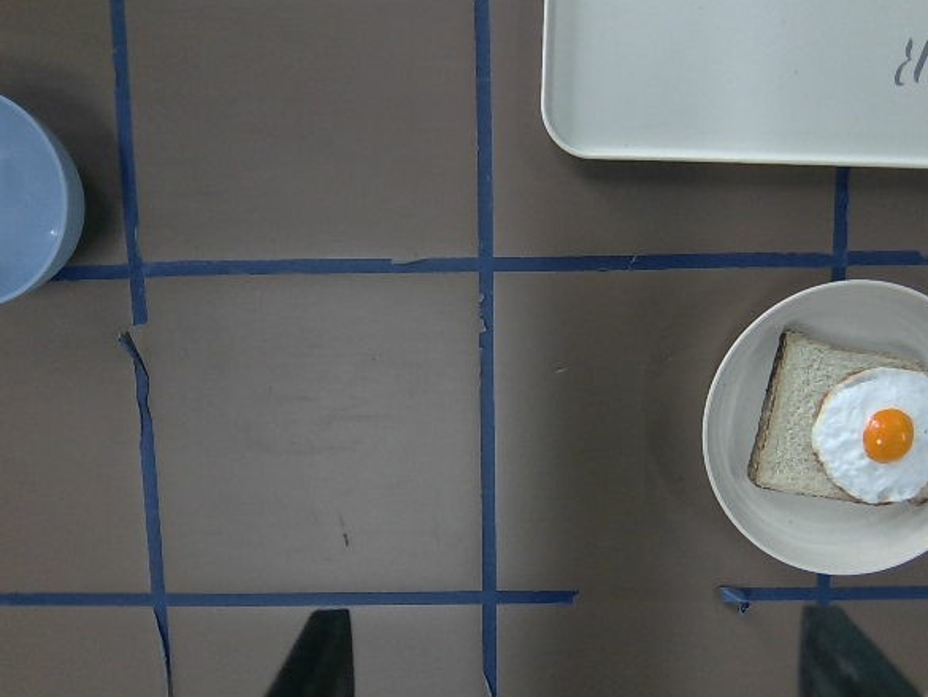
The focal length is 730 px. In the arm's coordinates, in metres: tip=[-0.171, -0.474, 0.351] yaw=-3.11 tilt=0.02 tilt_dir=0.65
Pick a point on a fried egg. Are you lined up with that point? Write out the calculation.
Fried egg: pixel (882, 431)
Going straight down, the gripper lands at: (536, 386)
Offset right in the image ≈ 0.228 m
Offset up in the image ≈ -0.027 m
Image right, in the arm's axes = (cos(yaw), sin(yaw)) = (cos(-3.11), sin(-3.11)) = (-1.000, -0.032)
Image up, in the arm's axes = (-sin(yaw), cos(yaw)) = (0.032, -1.000)
Move = offset right * image right + offset up * image up = 0.228 * (-1.000, -0.032) + (-0.027) * (0.032, -1.000) = (-0.229, 0.020) m
Target = tip + move = (-0.171, -0.474) + (-0.229, 0.020) = (-0.400, -0.454) m
Length of the move = sqrt((-0.229)^2 + 0.020^2) = 0.230 m
Lined up (within 0.02 m)? 0.230 >= 0.02, so no
